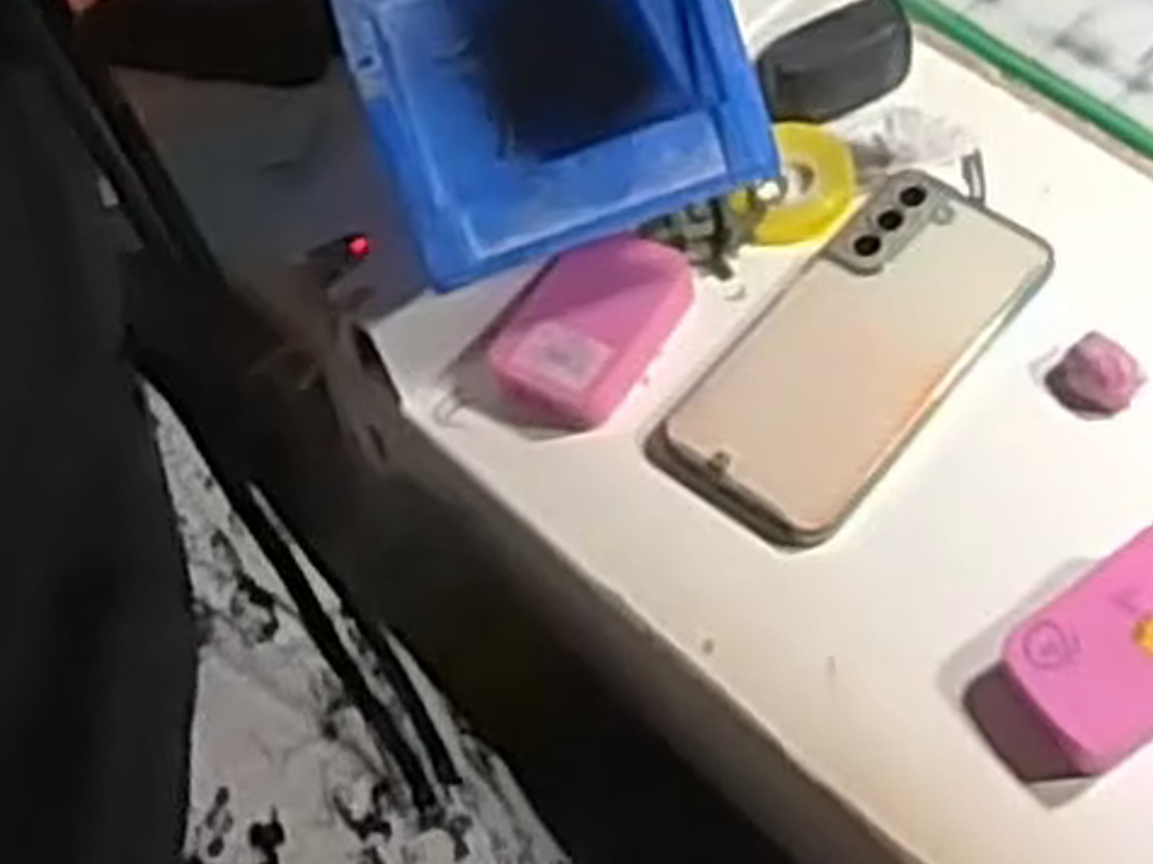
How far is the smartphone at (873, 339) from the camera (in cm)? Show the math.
Edges: (982, 204), (721, 508)
True size across the line of sight ~ 14.0 cm
Size in pixels = sqrt((982 - 721)**2 + (508 - 204)**2) = 401 px
Focal length ~ 1740 px
Depth = focal length * true size / size in pixels = 1740 * 14.0 / 401 = 60.7 cm
